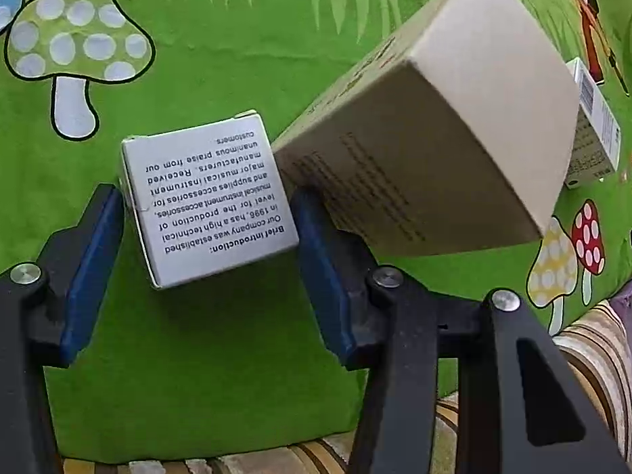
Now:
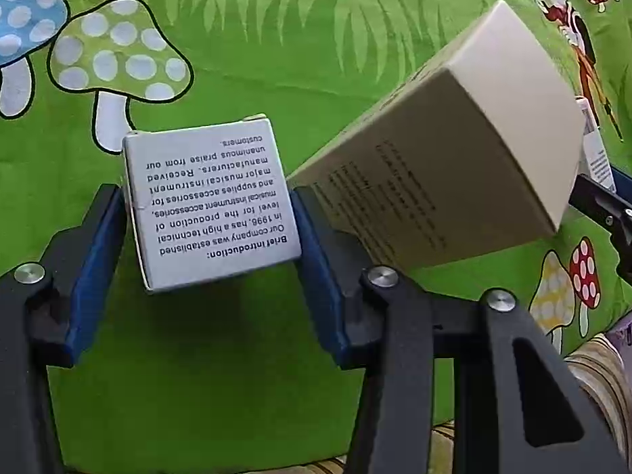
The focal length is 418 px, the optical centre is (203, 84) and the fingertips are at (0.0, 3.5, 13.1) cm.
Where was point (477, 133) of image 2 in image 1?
[451, 130]
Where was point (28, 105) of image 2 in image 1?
out of view
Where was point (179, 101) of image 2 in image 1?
[141, 80]
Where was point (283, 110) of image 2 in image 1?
[255, 79]
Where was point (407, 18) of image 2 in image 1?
out of view
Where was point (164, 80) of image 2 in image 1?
[124, 58]
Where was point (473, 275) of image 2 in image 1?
[473, 257]
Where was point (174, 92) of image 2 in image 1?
[135, 70]
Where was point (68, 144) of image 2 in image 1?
[29, 133]
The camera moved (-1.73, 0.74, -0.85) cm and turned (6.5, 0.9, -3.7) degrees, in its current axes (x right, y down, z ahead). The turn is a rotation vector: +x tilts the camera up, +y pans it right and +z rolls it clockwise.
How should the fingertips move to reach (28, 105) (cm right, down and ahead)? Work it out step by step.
Same point in image 1: out of view, so can't triangulate
Estimated depth ~ 14.6 cm
Right of the camera ~ -6.6 cm
Down from the camera ~ 0.8 cm
Offset = (right, down, depth) - fingertips = (-6.6, 0.8, 14.6) - (0.0, 3.5, 13.1) = (-6.6, -2.7, 1.5) cm
Would the fingertips close on that exact spot? no
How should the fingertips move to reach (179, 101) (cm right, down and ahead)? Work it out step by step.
Same point in image 1: (141, 80)
Lens distortion: small
Without the rotation = (141, 80) rotated by (-6.5, -0.9, 3.7) degrees = (133, 123)
Disparity in x = 133 - 179 = -46 px
Pixels from centre = 133 - 203 = -70 px
Depth = (focal length * move right - pixels from centre * move ahead) / disparity = (418 * (-1.73) - (-70) * (-0.85)) / (-46) = (-723.14 - 59.5) / (-46) = -782.64 / (-46) = 17.0 cm
Right of the camera = (x - centre x) * depth / focal length = (179 - 203) * 17.0 / 418 = -1.0 cm
Down from the camera = (y - centre y) * depth / focal length = (101 - 84) * 17.0 / 418 = 0.7 cm
Offset = (right, down, depth) - fingertips = (-1.0, 0.7, 17.0) - (0.0, 3.5, 13.1) = (-1.0, -2.8, 3.9) cm
Would the fingertips close on that exact spot? no
